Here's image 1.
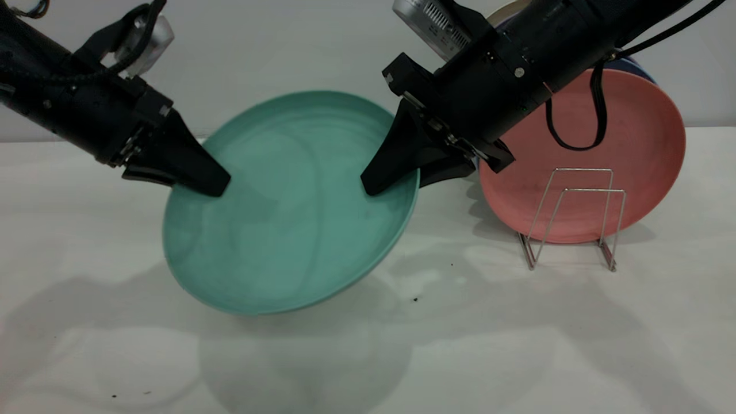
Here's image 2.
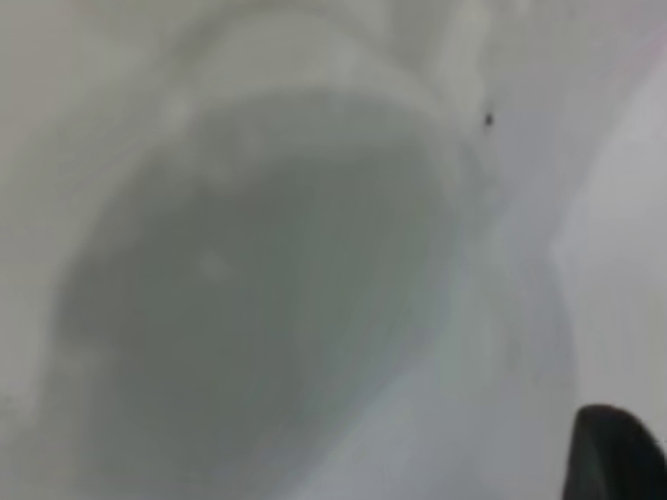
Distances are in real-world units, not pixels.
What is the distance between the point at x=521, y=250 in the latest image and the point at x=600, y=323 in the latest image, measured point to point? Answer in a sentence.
The segment joining the point at x=521, y=250 in the latest image and the point at x=600, y=323 in the latest image has a length of 5.3cm.
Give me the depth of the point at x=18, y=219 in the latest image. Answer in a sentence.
The camera depth at the point at x=18, y=219 in the latest image is 22.0cm.
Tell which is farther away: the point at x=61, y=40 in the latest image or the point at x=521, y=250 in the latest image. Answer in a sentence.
Looking at the point at x=61, y=40 in the latest image and the point at x=521, y=250 in the latest image, the one further back is the point at x=521, y=250 in the latest image.
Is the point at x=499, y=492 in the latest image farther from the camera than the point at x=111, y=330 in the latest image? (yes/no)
Yes
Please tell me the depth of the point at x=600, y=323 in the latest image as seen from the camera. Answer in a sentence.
Looking through the camera, the point at x=600, y=323 in the latest image is about 35.6cm away.
